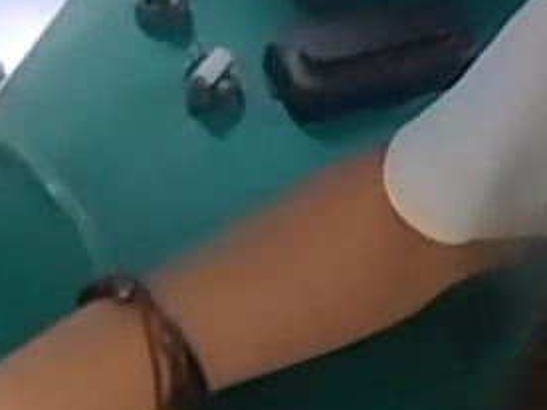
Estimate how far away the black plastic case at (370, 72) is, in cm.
61.7
